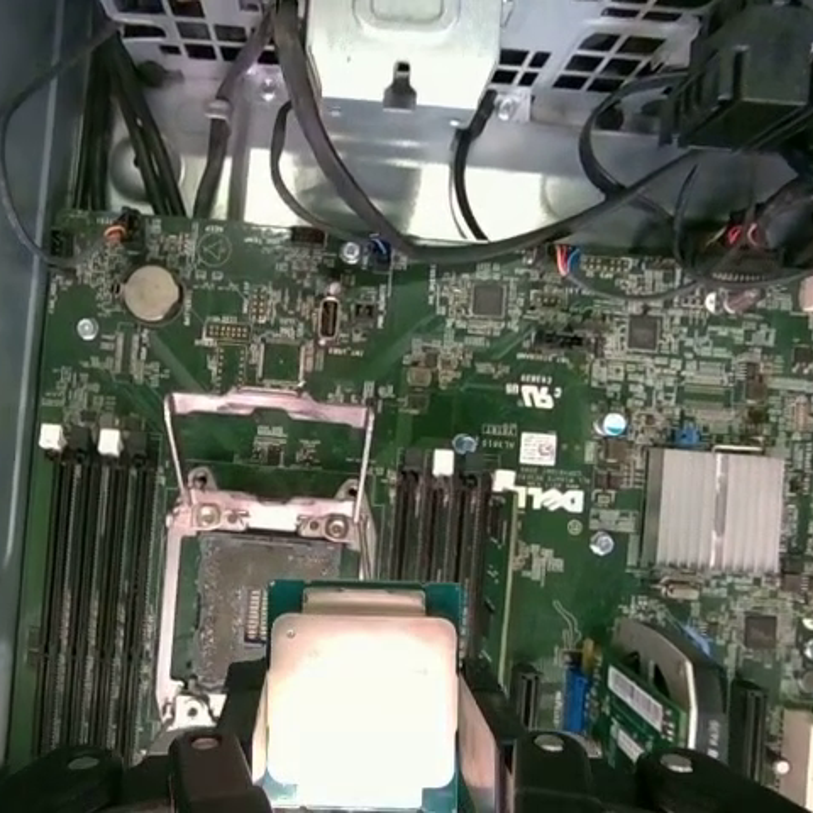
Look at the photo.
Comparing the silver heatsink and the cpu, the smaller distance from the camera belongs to the cpu.
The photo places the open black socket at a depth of 9.6 in.
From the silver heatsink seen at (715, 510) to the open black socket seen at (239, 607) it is 6.8 in.
